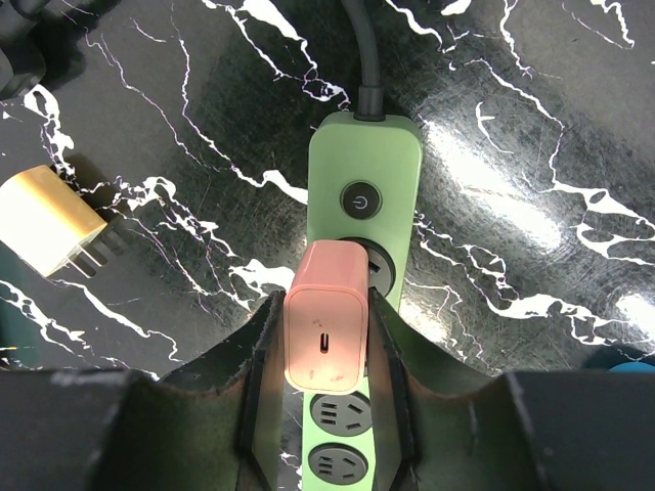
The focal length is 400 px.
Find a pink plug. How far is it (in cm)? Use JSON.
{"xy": [325, 302], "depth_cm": 13.1}
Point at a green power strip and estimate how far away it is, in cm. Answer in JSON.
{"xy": [364, 164], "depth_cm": 16.1}
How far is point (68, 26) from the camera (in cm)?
17.9
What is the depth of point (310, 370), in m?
0.140
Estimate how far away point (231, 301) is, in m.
0.235
